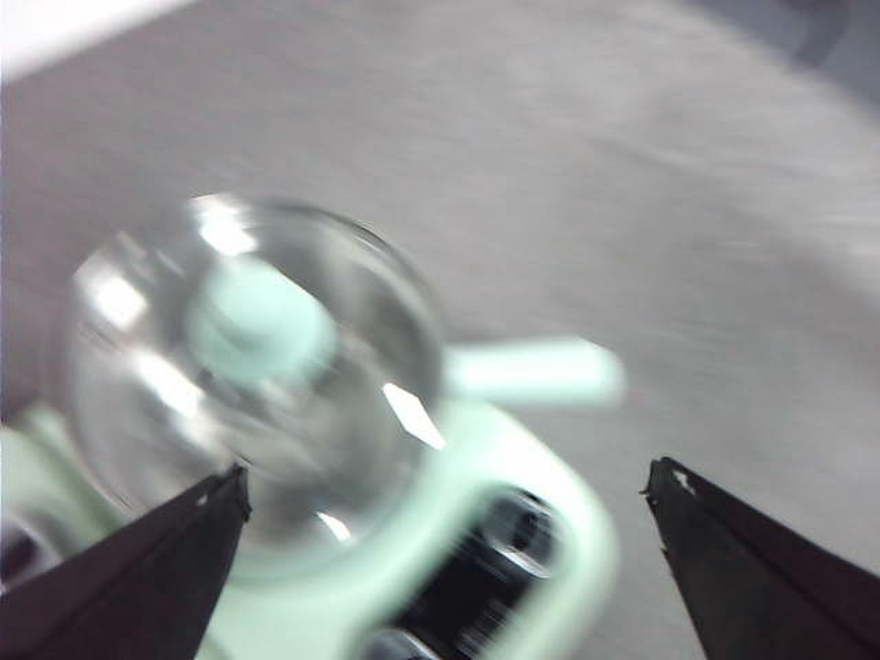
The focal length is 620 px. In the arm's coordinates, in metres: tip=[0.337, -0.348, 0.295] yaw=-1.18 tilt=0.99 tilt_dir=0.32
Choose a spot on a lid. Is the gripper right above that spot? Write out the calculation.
Lid: at (255, 366)
Going straight down, the gripper lands at: (409, 650)
Offset right in the image ≈ -0.065 m
Offset up in the image ≈ 0.078 m
Image right, in the arm's axes = (cos(yaw), sin(yaw)) = (cos(-1.18), sin(-1.18)) = (0.381, -0.925)
Image up, in the arm's axes = (-sin(yaw), cos(yaw)) = (0.925, 0.381)
Move = offset right * image right + offset up * image up = -0.065 * (0.381, -0.925) + 0.078 * (0.925, 0.381) = (0.047, 0.090) m
Goal = tip + move = (0.337, -0.348) + (0.047, 0.090) = (0.384, -0.258) m
Length of the move = sqrt(0.047^2 + 0.090^2) = 0.102 m
Lined up (within 0.02 m)? 0.102 >= 0.02, so no
